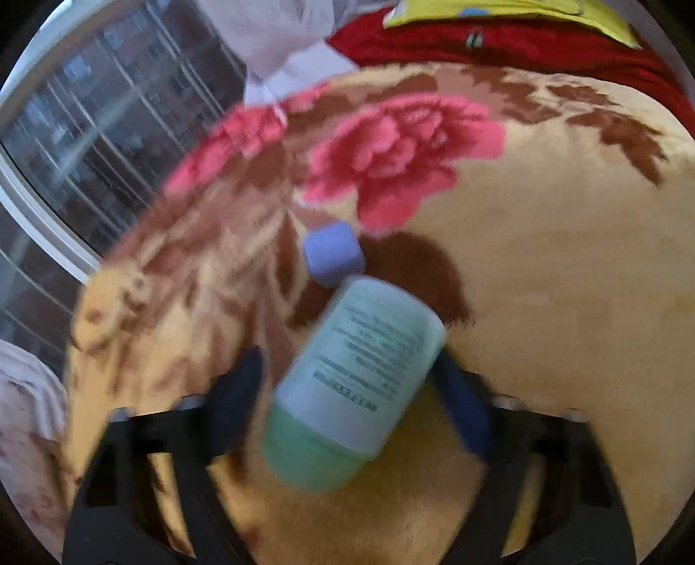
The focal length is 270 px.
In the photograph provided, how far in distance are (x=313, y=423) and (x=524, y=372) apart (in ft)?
0.285

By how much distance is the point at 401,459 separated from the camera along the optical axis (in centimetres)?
9.3

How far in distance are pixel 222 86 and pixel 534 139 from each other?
60.9 centimetres

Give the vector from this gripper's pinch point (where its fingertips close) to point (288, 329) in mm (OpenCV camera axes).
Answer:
(-34, -9, 14)

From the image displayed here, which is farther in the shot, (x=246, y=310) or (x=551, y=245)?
(x=246, y=310)

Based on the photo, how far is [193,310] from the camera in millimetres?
185

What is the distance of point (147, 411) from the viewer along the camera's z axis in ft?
0.472

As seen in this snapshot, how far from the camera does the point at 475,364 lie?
103mm

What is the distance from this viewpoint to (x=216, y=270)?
200 mm

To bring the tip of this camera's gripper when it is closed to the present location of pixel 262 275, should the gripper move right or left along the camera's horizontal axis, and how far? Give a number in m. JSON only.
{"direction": "left", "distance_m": 0.057}

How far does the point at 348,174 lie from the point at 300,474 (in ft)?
0.645

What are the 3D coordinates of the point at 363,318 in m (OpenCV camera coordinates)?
(0.005, 0.012, 0.090)

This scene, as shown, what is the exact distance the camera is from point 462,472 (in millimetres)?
79

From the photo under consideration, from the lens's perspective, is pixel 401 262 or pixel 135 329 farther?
pixel 135 329

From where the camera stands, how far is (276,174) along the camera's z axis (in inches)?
9.75

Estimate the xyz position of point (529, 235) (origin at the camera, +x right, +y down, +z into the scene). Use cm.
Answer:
(9.8, -2.6, 12.0)

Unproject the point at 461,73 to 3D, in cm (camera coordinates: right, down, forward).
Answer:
(15.3, -28.4, 25.6)

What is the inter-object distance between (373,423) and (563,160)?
0.672 ft

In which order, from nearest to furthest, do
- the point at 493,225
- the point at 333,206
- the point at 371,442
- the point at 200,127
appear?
the point at 371,442 < the point at 493,225 < the point at 333,206 < the point at 200,127

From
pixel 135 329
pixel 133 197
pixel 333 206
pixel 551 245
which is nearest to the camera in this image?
pixel 551 245

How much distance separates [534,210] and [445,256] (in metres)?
0.065

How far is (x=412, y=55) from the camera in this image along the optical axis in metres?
0.303

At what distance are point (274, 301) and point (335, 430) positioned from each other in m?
0.098

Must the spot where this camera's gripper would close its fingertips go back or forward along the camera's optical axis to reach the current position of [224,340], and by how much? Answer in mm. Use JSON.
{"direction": "forward", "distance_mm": 22}

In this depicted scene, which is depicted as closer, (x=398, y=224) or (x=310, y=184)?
(x=398, y=224)

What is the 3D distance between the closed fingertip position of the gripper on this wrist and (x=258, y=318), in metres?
0.061

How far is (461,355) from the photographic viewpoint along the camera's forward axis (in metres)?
0.109
